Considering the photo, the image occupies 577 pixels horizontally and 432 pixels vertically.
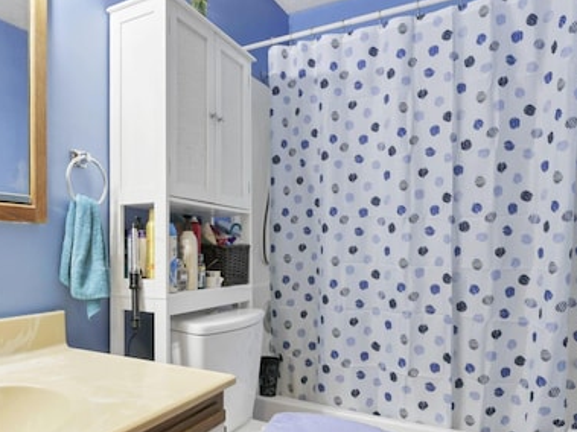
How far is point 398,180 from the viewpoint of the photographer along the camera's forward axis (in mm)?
2036

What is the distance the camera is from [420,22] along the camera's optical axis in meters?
2.07

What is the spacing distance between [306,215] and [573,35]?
1176mm

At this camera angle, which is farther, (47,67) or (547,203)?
(547,203)

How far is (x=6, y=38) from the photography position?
1.10 m

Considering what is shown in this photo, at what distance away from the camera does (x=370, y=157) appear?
210 cm

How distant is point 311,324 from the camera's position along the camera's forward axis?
2165 mm

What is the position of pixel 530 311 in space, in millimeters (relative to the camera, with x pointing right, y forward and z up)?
(905, 1889, -374)

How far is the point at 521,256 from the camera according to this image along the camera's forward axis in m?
1.92

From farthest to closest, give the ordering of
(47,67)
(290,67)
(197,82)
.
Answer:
(290,67) → (197,82) → (47,67)

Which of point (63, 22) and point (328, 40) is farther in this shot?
point (328, 40)

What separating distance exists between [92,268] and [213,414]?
0.58m

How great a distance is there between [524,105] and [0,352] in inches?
79.0

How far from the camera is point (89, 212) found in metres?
1.23

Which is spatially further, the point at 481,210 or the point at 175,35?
the point at 481,210

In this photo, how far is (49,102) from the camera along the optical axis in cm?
120

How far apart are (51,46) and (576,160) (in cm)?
185

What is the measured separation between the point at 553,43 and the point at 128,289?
180 centimetres

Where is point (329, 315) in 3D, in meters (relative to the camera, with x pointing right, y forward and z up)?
(0.18, 2.09, -0.46)

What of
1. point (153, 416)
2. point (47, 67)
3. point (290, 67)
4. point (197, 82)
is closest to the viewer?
point (153, 416)

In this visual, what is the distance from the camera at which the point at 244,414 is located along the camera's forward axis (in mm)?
1593

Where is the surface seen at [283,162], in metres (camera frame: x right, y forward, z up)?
(-0.04, 2.26, 0.26)

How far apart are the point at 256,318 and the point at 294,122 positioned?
1.04 metres
